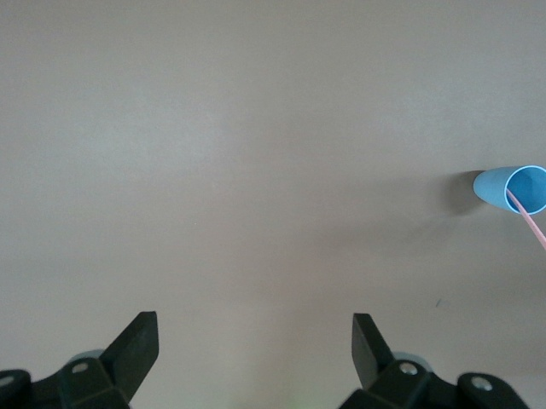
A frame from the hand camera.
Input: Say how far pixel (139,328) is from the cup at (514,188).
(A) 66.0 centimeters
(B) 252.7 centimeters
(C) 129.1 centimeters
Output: (A)
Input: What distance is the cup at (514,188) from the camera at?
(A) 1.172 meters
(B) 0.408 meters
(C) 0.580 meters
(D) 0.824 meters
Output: (C)
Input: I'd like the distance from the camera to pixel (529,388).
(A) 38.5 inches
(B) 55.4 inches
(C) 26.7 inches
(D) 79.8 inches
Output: (C)
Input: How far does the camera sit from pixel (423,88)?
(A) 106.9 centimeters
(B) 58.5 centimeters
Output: (B)
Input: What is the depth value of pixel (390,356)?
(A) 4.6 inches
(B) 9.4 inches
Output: (A)
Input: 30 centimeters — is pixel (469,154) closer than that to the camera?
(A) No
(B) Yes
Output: (A)
